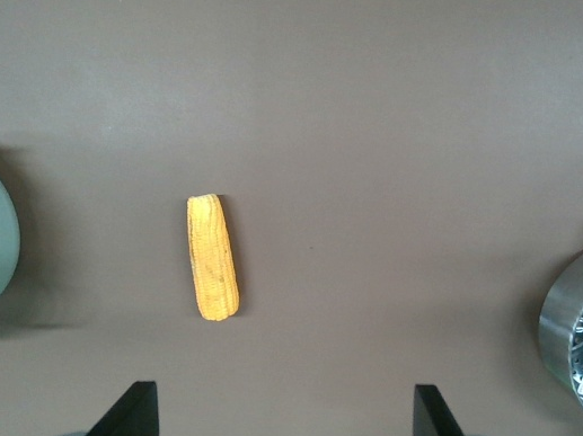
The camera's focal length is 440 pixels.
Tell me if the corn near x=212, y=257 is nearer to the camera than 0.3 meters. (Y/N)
N
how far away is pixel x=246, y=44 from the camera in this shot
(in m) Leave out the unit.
0.529
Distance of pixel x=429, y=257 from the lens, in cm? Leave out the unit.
54.6
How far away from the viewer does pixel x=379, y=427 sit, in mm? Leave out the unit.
583
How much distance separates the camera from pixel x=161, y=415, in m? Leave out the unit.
0.607
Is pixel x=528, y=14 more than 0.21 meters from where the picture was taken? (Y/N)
Y
